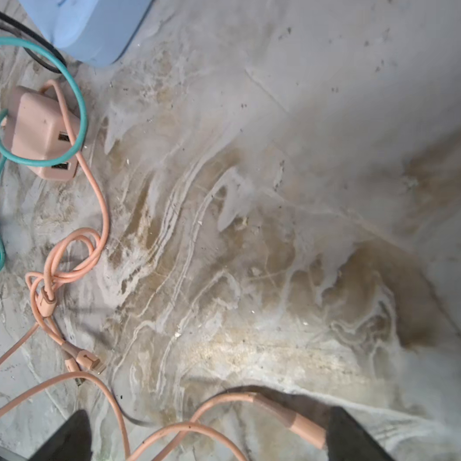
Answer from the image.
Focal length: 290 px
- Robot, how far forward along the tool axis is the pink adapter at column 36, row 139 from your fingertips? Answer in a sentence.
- It's 12.9 centimetres.
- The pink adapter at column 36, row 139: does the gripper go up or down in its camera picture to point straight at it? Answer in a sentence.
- That's a move up.
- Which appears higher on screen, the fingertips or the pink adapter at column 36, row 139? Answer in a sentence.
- The pink adapter at column 36, row 139 is higher in the image.
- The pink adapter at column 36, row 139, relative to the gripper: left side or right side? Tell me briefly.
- Hmm, left.
